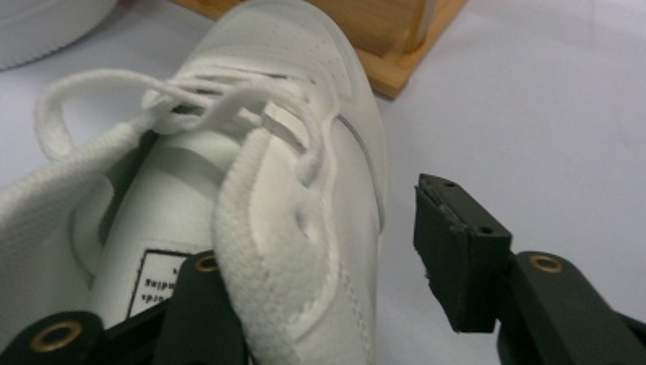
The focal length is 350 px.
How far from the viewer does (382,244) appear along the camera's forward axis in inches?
6.72

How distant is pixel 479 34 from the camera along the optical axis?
0.26 metres

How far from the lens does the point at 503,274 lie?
2.78 inches

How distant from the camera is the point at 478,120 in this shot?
21.4cm

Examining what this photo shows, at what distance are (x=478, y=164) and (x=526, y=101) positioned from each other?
6.6 centimetres

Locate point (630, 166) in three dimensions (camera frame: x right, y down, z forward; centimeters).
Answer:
(17.5, -0.9, 19.8)

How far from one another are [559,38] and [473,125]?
0.12 m

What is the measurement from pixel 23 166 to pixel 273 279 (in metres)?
0.20

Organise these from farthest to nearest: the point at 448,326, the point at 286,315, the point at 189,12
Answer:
1. the point at 189,12
2. the point at 448,326
3. the point at 286,315

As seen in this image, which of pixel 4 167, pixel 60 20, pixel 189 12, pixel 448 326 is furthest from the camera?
pixel 189 12

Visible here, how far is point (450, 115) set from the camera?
0.709 ft

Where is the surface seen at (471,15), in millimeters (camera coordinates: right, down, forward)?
(115, -130, 271)

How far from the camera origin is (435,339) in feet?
0.49

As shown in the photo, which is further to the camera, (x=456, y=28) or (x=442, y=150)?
(x=456, y=28)

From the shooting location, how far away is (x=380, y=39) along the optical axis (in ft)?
0.81

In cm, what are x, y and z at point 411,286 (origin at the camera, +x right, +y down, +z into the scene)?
(4.0, 4.7, 16.0)

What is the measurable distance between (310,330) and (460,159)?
0.533 ft

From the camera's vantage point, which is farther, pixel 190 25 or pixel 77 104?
pixel 190 25

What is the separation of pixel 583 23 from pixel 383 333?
0.28 metres

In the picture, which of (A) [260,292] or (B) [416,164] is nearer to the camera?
(A) [260,292]

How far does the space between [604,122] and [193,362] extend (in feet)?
0.86

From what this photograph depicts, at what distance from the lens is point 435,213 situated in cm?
8.4

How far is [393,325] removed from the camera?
0.15 m
